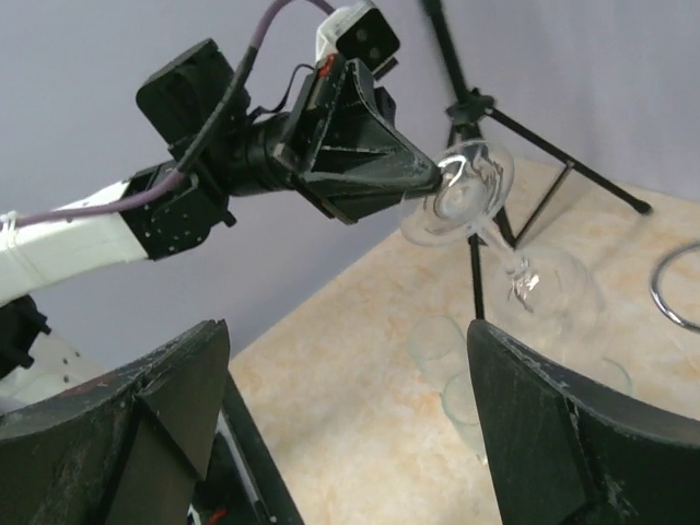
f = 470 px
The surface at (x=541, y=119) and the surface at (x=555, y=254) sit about 27.2 cm from each other.
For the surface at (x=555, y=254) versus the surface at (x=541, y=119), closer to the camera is the surface at (x=555, y=254).
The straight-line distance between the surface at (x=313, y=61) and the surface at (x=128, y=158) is 34.2 cm.
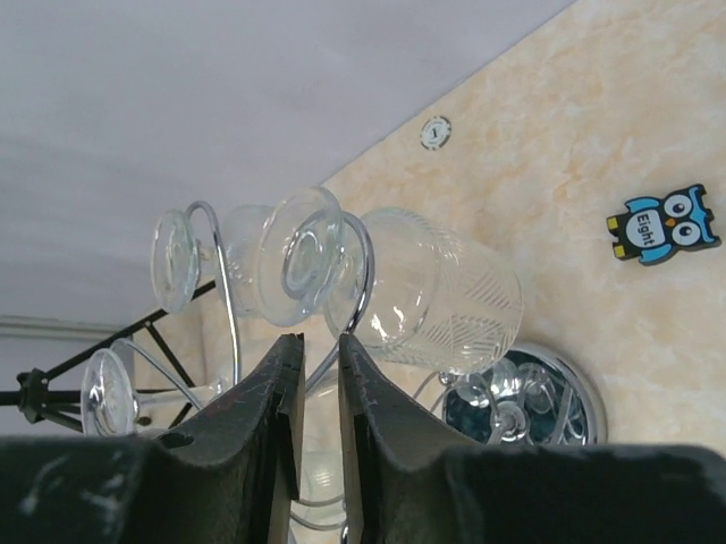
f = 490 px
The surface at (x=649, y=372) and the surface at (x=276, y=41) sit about 43.9 cm from each other.
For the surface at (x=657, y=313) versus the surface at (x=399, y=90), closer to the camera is the surface at (x=657, y=313).
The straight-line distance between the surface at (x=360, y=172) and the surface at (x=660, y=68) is 33.8 cm.
